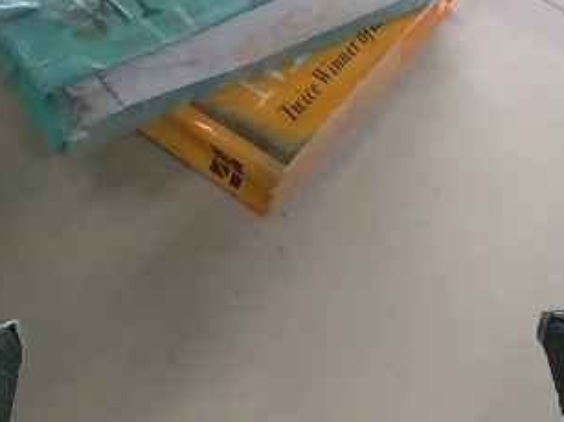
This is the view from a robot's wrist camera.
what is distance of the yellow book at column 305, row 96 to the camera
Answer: The range from the camera to the yellow book at column 305, row 96 is 0.225 meters.
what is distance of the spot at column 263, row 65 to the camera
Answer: The range from the camera to the spot at column 263, row 65 is 0.221 meters.
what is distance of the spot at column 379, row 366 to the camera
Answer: The range from the camera to the spot at column 379, row 366 is 0.196 meters.
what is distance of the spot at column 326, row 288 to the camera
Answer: The range from the camera to the spot at column 326, row 288 is 0.206 meters.
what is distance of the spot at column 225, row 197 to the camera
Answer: The range from the camera to the spot at column 225, row 197 is 0.215 meters.
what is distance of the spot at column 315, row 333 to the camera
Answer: The range from the camera to the spot at column 315, row 333 is 0.198 meters.
